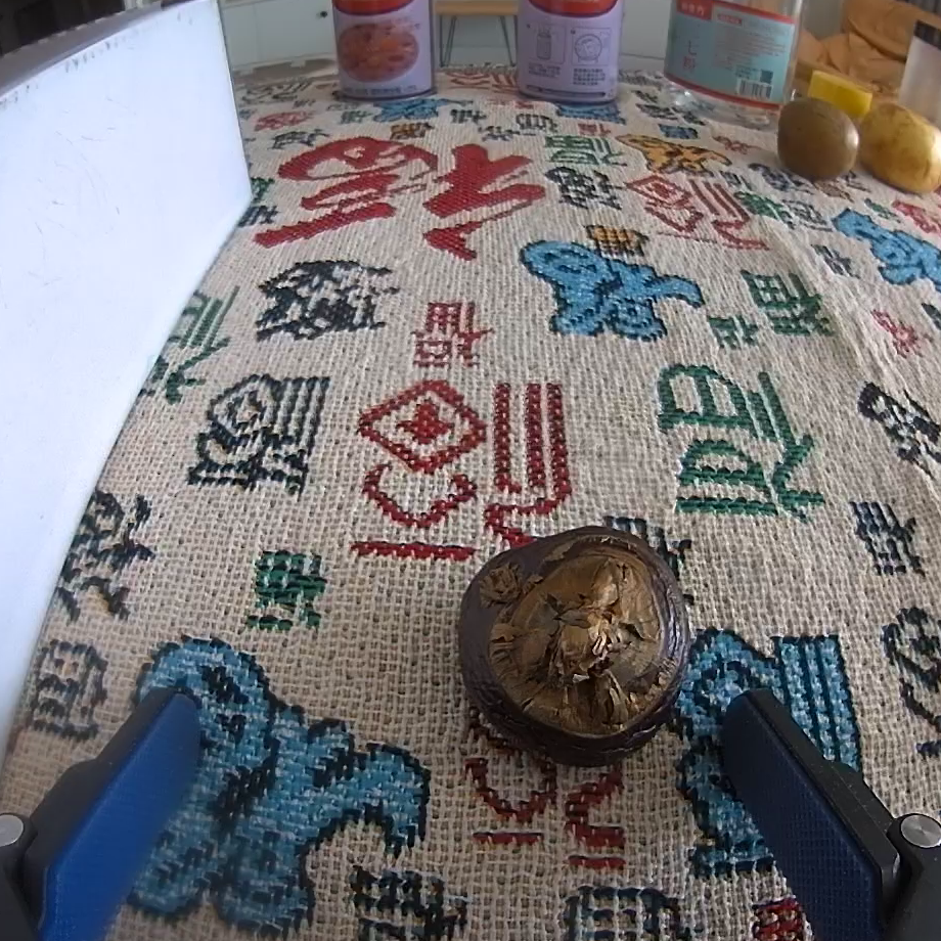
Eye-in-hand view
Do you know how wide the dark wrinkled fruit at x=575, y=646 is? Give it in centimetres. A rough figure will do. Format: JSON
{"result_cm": 4}

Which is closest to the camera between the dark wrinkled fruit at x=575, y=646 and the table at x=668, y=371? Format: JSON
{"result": "dark wrinkled fruit"}

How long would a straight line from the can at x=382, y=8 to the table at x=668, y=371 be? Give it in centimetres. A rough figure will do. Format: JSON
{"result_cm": 30}

